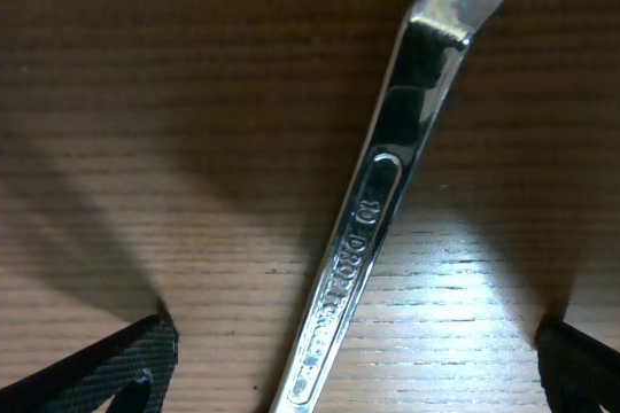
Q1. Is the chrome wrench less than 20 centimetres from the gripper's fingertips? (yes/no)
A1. Yes.

